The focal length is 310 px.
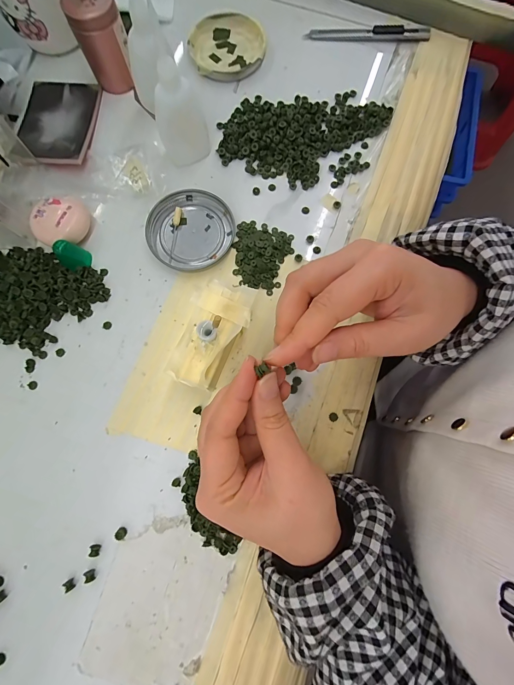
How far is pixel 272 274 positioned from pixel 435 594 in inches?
9.77

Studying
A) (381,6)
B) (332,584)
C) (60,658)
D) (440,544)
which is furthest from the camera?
(381,6)

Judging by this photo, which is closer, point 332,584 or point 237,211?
point 332,584

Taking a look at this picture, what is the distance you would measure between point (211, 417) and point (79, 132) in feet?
1.035

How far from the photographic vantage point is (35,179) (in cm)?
28.7

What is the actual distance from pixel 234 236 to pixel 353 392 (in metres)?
0.177

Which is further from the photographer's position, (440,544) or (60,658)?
(60,658)

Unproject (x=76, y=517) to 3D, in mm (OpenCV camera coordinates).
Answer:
(-143, 138, 241)

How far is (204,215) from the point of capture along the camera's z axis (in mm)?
291

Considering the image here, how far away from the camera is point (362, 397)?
10.19 inches

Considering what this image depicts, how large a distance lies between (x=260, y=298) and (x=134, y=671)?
0.297m

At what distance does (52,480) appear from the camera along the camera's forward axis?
0.246 m

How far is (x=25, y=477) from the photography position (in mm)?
246

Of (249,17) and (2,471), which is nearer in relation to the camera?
(2,471)

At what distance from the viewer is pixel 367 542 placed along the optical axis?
6.71 inches

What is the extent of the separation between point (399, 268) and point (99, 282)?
24.3cm

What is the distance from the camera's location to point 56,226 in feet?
0.865

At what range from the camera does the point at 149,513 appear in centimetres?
24.1

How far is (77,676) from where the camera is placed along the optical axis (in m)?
0.219

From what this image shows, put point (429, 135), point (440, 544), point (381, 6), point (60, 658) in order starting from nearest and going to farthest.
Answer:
point (440, 544), point (60, 658), point (429, 135), point (381, 6)

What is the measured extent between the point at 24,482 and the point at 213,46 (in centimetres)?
46.3

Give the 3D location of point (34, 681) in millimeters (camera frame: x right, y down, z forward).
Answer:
(-159, 243, 220)

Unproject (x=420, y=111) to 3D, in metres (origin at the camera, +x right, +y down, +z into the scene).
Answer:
(0.164, -0.231, 0.307)
